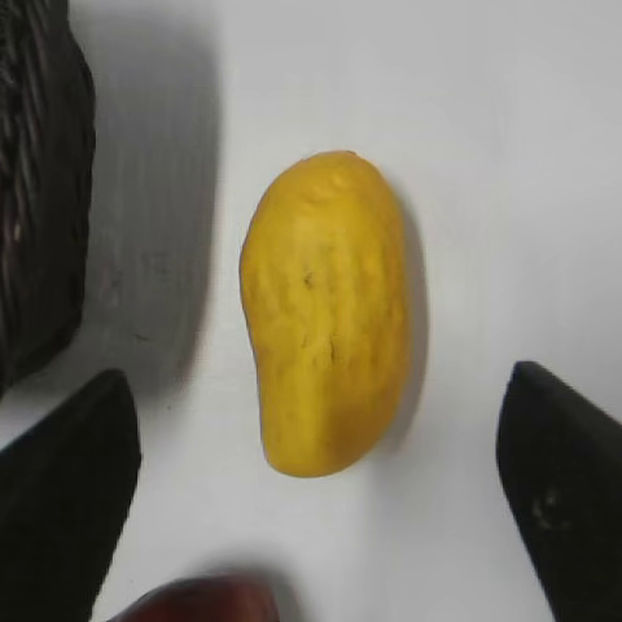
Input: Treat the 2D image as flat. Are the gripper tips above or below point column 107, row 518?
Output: above
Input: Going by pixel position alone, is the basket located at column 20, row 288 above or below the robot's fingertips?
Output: above
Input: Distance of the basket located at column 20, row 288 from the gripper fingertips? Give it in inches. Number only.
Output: 4.1
